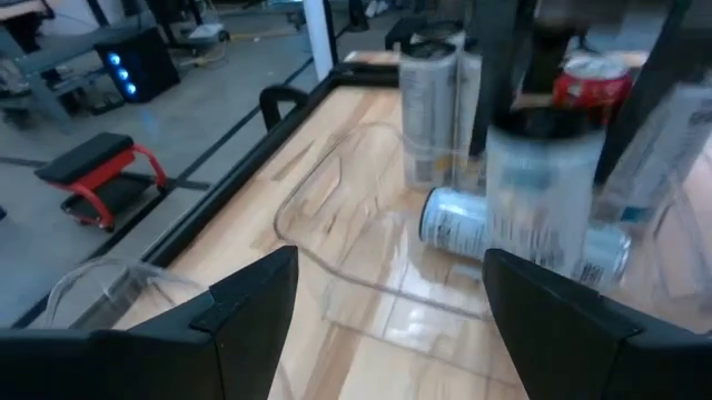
How far laterally do the gripper fingers have to travel to be aligned with the can seen at (544, 190)?
8.1 centimetres to the right
Along the approach direction, how far must the gripper still advance to reach the can seen at (544, 190)?
7.3 centimetres
